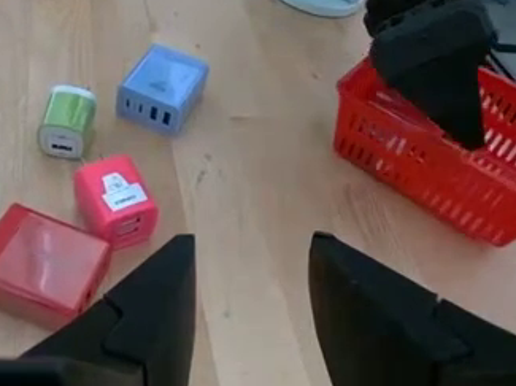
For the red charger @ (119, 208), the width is 3 cm.
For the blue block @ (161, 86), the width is 5 cm.
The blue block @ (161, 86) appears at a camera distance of 33 cm.
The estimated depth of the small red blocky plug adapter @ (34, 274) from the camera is 23 cm.
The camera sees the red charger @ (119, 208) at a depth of 26 cm.
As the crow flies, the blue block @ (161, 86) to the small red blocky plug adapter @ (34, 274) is 15 cm.
